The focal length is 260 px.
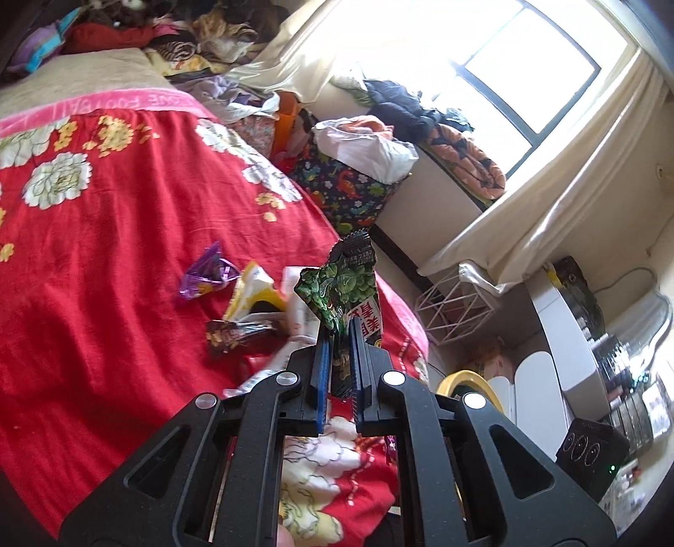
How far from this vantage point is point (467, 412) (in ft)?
0.193

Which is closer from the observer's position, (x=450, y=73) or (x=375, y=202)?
(x=375, y=202)

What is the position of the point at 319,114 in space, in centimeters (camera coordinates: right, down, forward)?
(-11.0, -99.8, 147.0)

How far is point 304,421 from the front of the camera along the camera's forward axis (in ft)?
0.216

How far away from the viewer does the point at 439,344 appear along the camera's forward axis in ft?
4.445

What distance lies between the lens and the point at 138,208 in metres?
0.215

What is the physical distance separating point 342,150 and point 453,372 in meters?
1.307

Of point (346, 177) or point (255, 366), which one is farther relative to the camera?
point (346, 177)

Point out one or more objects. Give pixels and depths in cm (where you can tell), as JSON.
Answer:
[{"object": "green-and-black snack wrapper", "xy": [343, 286], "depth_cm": 11.9}, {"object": "red blanket", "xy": [105, 253]}]

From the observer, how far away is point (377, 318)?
133 mm

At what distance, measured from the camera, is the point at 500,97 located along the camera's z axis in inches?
56.63

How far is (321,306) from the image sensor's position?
10.6 centimetres

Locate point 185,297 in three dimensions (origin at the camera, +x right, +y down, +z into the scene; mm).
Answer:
(-125, 25, 187)

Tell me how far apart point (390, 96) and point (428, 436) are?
167.3 centimetres

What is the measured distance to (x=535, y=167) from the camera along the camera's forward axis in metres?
0.969

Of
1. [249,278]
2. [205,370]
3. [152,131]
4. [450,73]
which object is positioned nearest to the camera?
[205,370]

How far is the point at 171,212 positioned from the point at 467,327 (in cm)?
145.4

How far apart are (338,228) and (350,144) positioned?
1.388 ft
